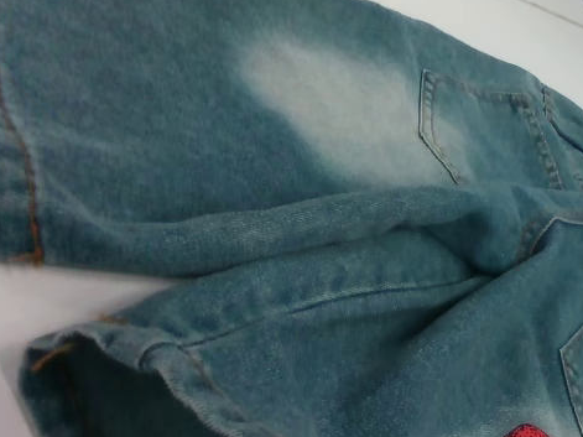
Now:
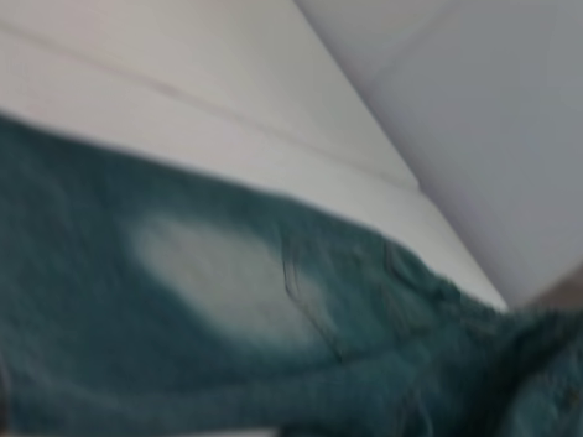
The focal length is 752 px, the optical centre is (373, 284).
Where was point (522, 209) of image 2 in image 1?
out of view
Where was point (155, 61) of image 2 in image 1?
out of view
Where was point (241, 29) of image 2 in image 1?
out of view
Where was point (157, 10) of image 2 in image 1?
out of view
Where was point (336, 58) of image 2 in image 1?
out of view
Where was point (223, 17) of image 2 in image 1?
out of view
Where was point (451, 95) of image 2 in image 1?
out of view
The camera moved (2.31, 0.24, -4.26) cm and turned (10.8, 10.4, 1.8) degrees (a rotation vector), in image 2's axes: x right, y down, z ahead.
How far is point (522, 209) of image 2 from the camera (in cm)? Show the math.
In image 1: out of view, so can't triangulate
Depth by eye ≈ 97.5 cm
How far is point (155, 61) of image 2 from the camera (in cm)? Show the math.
In image 1: out of view, so can't triangulate
Depth by eye ≈ 58.6 cm
